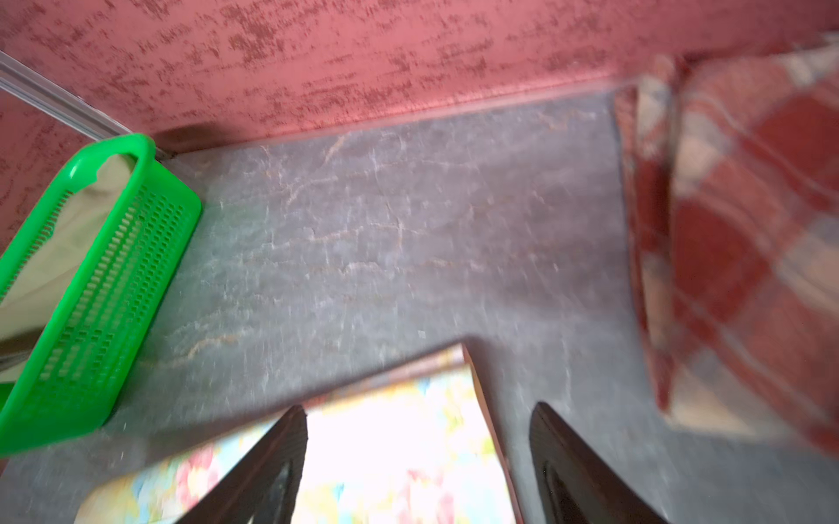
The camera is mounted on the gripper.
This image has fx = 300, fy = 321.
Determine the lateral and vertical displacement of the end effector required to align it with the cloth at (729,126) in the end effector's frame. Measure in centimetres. 17.4 right / 7.4 up
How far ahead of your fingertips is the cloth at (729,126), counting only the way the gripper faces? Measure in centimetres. 10.8
